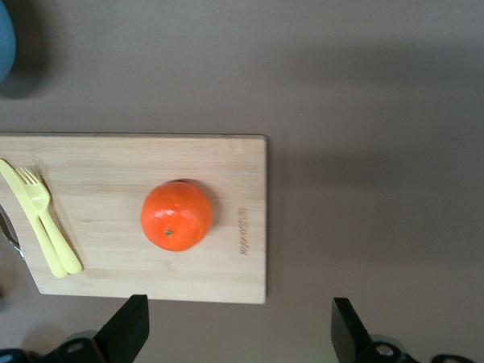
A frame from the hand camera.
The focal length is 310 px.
- Is the orange seen at (175, 217) less than 40 cm from the gripper's fingertips? True or false?
- True.
- Estimate the left/right move needed to align the gripper with the cutting board seen at (99, 177). Roughly is fine.
- 18 cm left.
- The cutting board seen at (99, 177): does the gripper go up or down in its camera picture to point straight at it?
- Up.
- Quick check: fingertips to the cutting board seen at (99, 177), along the approach axis, how far? Roughly is fine.
- Approximately 20 cm.
